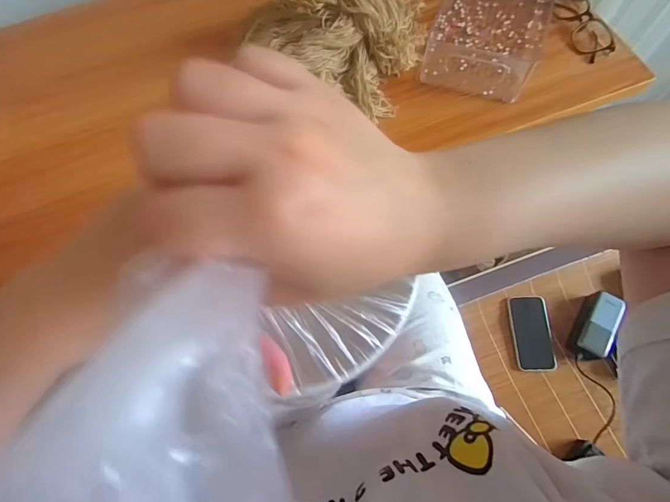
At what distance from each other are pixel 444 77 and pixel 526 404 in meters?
0.613

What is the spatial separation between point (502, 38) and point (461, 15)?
0.262 ft

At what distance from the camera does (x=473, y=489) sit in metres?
0.253

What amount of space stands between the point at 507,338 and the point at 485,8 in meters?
0.610

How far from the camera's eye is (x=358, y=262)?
152mm

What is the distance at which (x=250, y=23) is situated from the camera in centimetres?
57.1

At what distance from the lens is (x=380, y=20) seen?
527 mm

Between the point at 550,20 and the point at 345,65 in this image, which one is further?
the point at 550,20

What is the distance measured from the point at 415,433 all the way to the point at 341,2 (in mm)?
538

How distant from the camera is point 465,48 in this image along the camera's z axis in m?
0.612

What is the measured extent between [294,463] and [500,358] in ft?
1.886

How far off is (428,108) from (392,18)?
0.441ft

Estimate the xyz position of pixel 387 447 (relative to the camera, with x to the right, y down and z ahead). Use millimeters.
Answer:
(45, 171, 332)

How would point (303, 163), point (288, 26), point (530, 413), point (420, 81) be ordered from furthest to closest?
point (530, 413) > point (420, 81) > point (288, 26) > point (303, 163)

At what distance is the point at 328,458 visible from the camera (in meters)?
0.337

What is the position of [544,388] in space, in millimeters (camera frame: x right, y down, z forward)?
(400, 265, 748)

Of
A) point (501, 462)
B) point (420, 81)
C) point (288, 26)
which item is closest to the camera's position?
point (501, 462)

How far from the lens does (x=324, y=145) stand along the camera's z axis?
136 mm

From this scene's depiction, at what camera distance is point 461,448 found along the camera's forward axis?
29.2 centimetres

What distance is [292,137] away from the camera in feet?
0.417

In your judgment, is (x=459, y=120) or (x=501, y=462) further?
(x=459, y=120)

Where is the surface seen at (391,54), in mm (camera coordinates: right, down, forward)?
(82, -287, 560)
